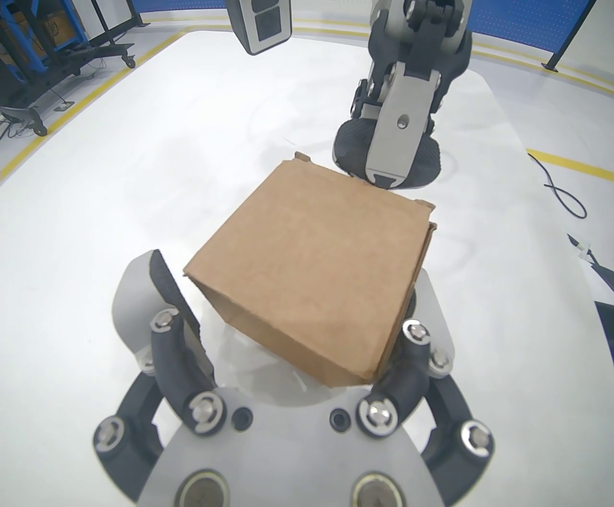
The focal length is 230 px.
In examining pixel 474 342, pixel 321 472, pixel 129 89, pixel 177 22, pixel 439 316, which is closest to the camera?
pixel 321 472

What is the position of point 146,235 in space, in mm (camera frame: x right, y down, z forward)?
(-126, -20, 193)

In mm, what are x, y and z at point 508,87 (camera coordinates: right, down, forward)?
(1712, -1359, 1649)

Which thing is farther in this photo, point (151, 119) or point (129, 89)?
point (129, 89)

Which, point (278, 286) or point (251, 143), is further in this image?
point (251, 143)

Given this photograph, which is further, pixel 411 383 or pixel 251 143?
pixel 251 143

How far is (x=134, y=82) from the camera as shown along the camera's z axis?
33.1 centimetres

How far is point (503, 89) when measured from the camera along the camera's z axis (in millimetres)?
1628

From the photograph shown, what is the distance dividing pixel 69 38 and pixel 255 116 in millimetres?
3039

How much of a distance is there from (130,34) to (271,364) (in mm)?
3791

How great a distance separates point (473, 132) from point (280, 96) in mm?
267

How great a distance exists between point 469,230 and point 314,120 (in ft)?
0.71

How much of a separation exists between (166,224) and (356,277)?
0.18m

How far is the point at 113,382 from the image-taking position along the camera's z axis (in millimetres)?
137

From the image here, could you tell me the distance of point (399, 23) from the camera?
0.311 feet

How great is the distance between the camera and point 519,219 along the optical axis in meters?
0.22

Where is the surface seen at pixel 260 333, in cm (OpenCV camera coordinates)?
(-1.6, 3.7, 11.2)

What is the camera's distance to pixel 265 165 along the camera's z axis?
0.24 meters

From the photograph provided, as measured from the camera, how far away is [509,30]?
185.7cm

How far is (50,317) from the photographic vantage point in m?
0.15

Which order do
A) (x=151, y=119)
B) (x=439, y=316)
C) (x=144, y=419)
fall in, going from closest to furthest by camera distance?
1. (x=144, y=419)
2. (x=439, y=316)
3. (x=151, y=119)

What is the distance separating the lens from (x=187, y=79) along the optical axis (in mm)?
336

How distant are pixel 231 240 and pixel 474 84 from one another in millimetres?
530
